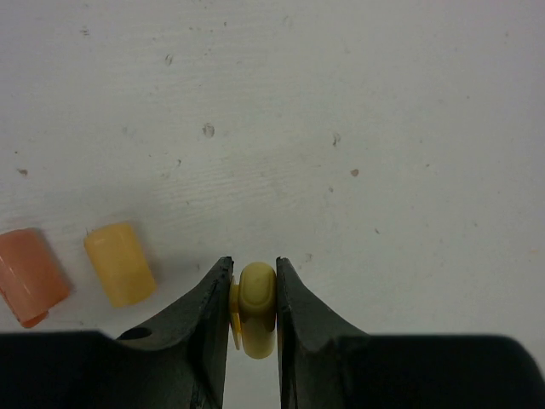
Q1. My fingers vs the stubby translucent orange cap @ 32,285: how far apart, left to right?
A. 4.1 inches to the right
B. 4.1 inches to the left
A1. B

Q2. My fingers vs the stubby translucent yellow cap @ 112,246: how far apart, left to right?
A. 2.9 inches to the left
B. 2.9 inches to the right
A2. A

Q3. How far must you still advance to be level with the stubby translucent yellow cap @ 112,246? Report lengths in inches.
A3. 0.6 inches

